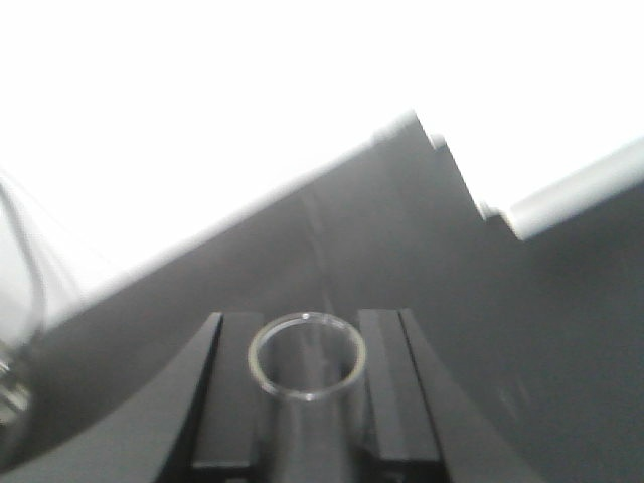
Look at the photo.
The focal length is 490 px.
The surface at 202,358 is 22.3 cm above the floor.
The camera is 27.6 cm above the floor.
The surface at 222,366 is 21.8 cm above the floor.
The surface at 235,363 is 21.7 cm above the floor.
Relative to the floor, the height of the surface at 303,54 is 15.2 cm.
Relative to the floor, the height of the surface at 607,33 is 9.2 cm.
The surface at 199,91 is 17.8 cm above the floor.
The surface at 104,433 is 23.5 cm above the floor.
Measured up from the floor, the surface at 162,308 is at 0.0 cm.
